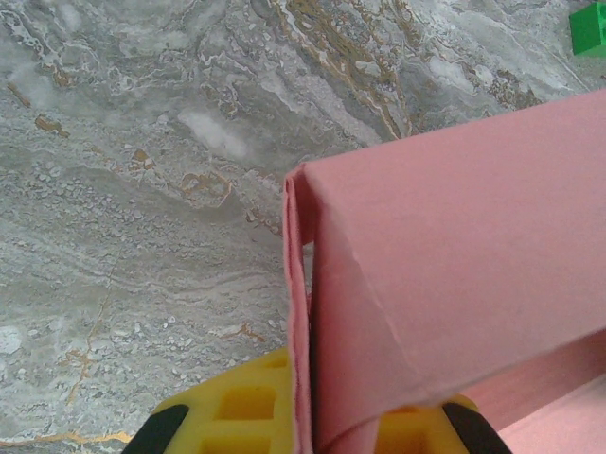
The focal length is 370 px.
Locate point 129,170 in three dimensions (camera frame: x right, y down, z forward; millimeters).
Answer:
(-75, -24, 155)

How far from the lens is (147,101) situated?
0.522ft

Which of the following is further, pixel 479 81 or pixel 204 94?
pixel 479 81

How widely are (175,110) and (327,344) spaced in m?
0.13

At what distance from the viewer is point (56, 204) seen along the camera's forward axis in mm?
144

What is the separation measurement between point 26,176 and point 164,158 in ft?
0.17

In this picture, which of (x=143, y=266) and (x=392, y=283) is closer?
(x=392, y=283)

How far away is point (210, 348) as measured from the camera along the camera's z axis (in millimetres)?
167

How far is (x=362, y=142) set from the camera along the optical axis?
0.671 feet

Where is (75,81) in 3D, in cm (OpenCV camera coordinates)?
(-9.4, -5.9, 14.8)

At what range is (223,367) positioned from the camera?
16.9 cm

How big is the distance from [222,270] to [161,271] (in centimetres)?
2.7

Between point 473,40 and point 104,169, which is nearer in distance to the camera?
point 104,169

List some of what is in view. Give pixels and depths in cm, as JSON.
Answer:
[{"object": "box", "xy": [454, 246], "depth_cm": 7.5}]

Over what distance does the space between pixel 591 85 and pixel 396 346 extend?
34.7 cm

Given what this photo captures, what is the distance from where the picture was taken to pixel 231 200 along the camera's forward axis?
0.568ft

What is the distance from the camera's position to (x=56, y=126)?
14.5 cm

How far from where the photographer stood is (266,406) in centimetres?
7.0
